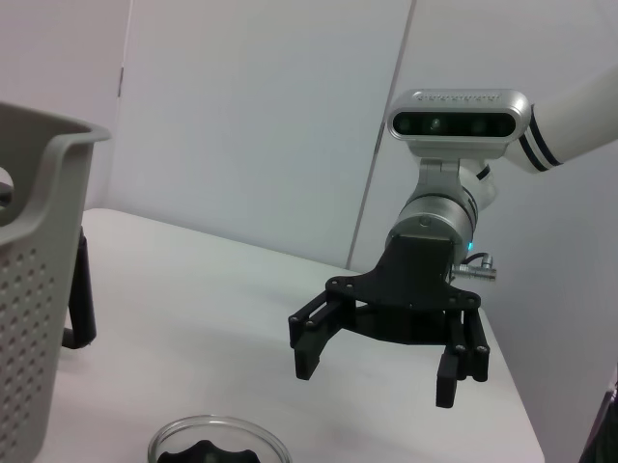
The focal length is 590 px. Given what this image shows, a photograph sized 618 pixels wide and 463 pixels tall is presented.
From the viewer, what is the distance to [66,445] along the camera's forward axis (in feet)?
1.193

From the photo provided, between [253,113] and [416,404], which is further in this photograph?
[253,113]

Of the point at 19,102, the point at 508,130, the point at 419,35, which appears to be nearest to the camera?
the point at 508,130

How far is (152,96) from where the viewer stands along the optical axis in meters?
0.856

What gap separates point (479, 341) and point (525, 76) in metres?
0.569

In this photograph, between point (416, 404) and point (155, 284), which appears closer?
point (416, 404)

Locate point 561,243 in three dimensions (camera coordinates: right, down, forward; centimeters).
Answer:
(36.2, 1.1, 82.9)

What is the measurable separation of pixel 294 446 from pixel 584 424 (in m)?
0.660

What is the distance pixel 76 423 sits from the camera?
0.385 m

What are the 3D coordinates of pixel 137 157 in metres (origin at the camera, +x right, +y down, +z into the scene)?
(-0.246, -0.117, 0.881)

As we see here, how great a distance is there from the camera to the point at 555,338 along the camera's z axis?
86.5cm

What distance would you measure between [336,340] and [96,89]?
47.3 cm

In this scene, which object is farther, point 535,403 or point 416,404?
point 535,403

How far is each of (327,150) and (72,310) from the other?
0.496m

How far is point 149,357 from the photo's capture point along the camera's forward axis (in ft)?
1.598

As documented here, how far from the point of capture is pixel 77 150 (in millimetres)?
274

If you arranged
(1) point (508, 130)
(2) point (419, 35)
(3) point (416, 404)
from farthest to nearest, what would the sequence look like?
(2) point (419, 35) > (3) point (416, 404) > (1) point (508, 130)

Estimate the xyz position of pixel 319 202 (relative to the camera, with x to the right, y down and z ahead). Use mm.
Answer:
(24, -50, 860)

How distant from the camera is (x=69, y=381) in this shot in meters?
0.430

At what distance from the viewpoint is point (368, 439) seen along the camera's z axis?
0.439 m

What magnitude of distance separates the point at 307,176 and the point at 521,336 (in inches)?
15.51

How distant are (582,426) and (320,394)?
59.6cm

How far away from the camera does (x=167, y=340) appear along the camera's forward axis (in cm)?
52.2
